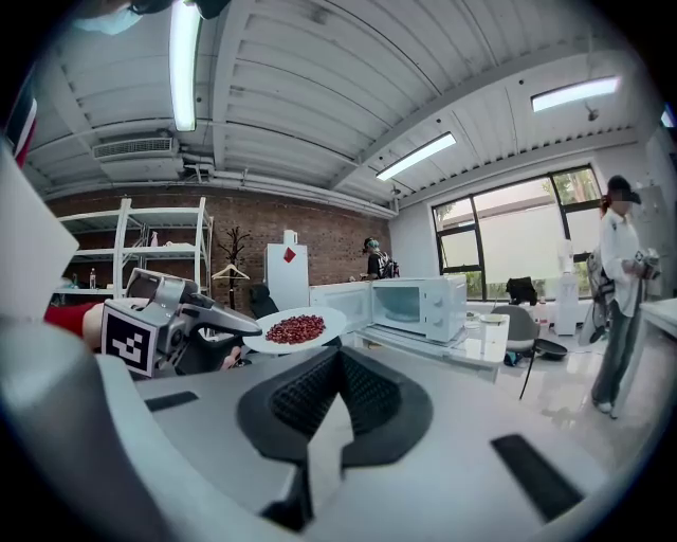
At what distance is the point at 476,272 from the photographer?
8.376ft

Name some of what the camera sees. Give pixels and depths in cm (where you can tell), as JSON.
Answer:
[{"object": "plate", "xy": [316, 315], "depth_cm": 26.3}, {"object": "microwave", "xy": [418, 305]}]

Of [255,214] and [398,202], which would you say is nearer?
[255,214]

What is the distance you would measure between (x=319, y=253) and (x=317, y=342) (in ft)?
8.965

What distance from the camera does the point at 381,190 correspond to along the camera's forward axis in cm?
317.4

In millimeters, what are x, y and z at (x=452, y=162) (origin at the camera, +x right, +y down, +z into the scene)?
(1983, -1838, 2110)

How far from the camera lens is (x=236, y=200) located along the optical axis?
7.006 feet

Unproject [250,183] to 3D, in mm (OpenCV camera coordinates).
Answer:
(-1296, -1245, 2008)

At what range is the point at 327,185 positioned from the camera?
2.918 m

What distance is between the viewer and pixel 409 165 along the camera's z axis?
1.821 meters

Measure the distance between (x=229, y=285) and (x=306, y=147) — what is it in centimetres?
223.9

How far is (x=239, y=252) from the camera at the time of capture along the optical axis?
212.5 centimetres

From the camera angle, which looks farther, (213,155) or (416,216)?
(416,216)

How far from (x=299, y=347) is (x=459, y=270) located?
12.201ft

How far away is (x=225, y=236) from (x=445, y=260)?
4.153m

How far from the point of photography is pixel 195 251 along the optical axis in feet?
4.179

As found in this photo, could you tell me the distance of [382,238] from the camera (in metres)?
3.853

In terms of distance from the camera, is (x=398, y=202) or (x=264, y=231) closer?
(x=264, y=231)
